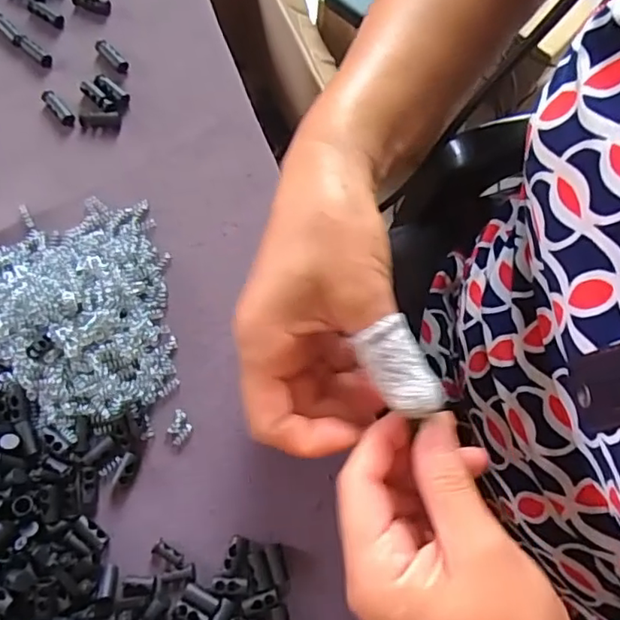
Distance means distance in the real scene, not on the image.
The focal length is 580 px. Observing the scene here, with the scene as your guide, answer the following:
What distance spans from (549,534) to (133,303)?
0.822ft

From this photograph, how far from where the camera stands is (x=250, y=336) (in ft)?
0.802

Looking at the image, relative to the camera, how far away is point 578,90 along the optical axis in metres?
0.230

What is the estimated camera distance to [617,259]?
21.8cm

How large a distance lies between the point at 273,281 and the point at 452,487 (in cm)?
11.1

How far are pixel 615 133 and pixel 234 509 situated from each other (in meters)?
0.241

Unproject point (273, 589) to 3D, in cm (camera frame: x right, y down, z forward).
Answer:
(-1.8, 13.8, 28.6)

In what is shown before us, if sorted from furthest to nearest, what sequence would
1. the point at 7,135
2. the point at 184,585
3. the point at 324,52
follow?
the point at 324,52
the point at 7,135
the point at 184,585

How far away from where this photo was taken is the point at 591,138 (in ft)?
0.734

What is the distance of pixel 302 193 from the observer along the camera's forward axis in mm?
249

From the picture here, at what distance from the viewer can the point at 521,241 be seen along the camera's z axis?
30.8 centimetres

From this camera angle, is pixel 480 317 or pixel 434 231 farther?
pixel 434 231

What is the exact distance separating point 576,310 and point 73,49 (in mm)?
343

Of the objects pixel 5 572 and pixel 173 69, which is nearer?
pixel 5 572

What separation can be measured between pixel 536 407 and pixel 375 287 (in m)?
0.110

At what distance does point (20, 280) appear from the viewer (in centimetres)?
31.6

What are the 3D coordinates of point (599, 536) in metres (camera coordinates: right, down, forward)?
(0.133, 0.105, 0.271)

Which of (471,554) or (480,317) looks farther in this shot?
(480,317)

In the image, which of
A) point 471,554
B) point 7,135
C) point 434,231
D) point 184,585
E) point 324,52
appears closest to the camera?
point 471,554

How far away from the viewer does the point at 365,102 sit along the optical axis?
268 millimetres

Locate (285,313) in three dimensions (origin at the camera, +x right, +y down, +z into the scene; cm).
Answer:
(-1.0, 0.1, 24.2)

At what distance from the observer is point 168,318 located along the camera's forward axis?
32.6 centimetres

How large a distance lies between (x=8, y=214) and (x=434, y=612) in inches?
12.05
